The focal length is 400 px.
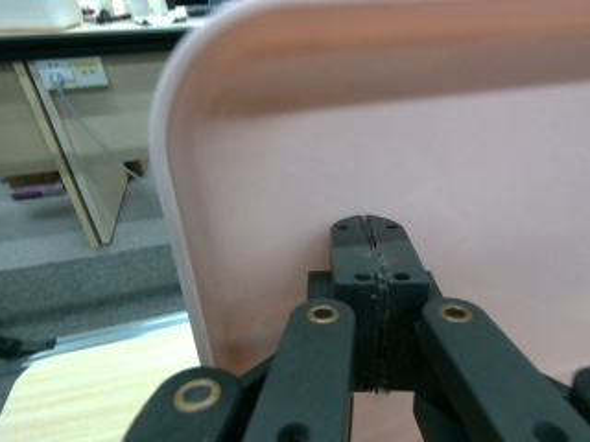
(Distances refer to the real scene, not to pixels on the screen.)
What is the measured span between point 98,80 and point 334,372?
55.96 inches

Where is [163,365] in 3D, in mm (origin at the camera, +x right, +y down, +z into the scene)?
(-111, 123, 350)

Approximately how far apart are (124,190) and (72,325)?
787 mm

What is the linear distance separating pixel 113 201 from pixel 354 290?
1818 millimetres

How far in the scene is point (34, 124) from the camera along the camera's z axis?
132.6 cm

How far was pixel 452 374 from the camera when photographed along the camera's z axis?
0.057m

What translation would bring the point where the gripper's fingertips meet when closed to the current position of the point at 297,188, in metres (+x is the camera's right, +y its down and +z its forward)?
(-0.019, -0.018, 0.014)

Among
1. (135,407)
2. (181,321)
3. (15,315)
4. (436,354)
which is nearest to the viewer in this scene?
(436,354)

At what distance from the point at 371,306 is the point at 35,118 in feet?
4.949

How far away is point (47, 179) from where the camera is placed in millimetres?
1968

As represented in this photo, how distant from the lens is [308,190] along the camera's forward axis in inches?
4.97

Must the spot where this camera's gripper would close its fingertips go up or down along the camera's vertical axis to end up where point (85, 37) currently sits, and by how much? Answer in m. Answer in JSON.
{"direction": "up", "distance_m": 0.349}

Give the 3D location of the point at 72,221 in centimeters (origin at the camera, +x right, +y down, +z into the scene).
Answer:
(-91.7, 0.4, 174.7)

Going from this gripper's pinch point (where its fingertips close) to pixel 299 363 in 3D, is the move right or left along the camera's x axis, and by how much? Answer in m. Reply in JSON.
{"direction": "left", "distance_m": 0.019}

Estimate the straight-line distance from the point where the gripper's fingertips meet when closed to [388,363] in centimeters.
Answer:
3.8

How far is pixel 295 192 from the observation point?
0.413 feet

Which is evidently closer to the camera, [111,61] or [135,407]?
[135,407]

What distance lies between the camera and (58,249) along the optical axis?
1.598 meters

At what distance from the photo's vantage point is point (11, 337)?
3.794 ft

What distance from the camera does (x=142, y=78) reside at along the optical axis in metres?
1.291

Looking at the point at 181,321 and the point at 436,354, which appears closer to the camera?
the point at 436,354

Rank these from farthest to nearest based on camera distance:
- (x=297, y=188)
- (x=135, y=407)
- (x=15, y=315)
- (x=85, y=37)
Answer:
(x=15, y=315) → (x=85, y=37) → (x=135, y=407) → (x=297, y=188)

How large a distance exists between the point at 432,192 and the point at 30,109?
148.5 cm

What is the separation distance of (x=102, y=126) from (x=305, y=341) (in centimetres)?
147.6

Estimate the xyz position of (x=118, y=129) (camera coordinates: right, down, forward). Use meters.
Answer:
(-0.577, -0.301, 1.376)

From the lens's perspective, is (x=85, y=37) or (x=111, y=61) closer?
(x=85, y=37)

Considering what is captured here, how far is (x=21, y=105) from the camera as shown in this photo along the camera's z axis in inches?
50.84
